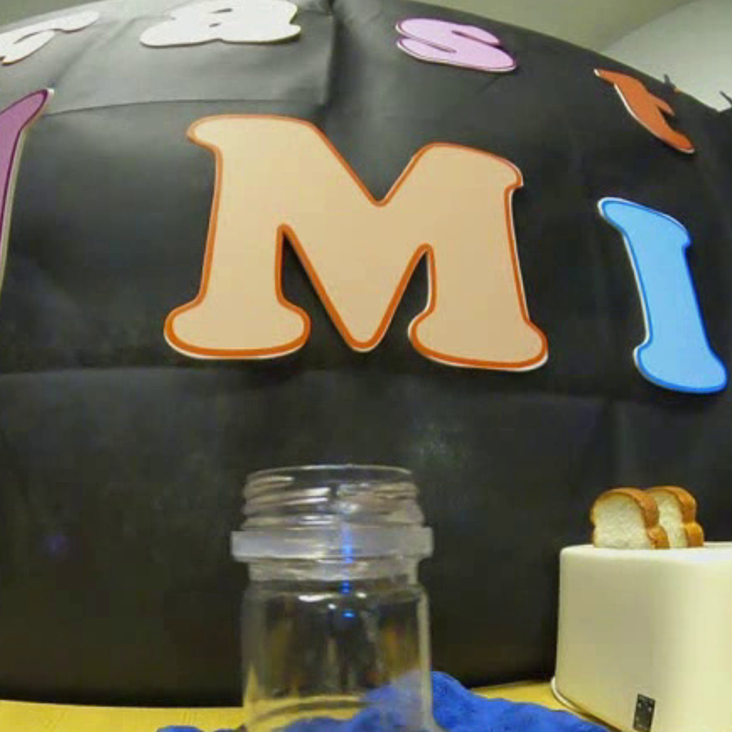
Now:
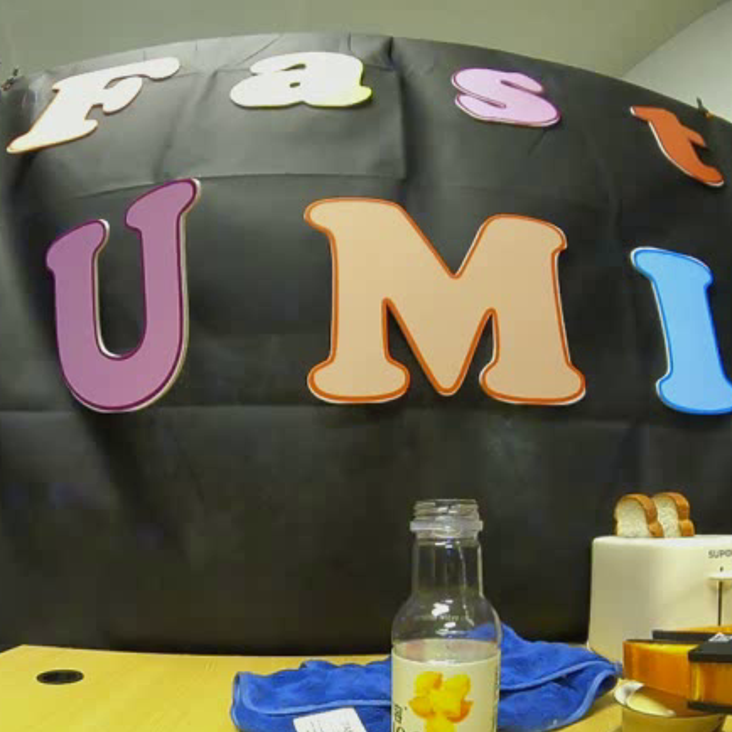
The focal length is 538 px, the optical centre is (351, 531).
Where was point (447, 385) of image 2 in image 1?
[363, 337]
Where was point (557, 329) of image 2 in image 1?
[511, 276]
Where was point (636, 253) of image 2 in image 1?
[604, 203]
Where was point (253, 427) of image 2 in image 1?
[95, 398]
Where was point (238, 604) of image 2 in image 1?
[81, 641]
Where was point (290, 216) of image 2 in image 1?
[173, 138]
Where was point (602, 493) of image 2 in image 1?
[571, 487]
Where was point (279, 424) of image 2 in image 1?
[128, 393]
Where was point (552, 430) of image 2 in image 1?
[503, 405]
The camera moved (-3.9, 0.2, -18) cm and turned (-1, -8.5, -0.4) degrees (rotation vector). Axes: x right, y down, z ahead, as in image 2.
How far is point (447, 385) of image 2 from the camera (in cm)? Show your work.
Match in image 1: (363, 337)
Lens distortion: too large to triangulate
Depth by eye ~ 59.3 cm
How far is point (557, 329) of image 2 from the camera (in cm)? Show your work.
Match in image 1: (511, 276)
Lens distortion: too large to triangulate
Depth by eye ~ 59.6 cm
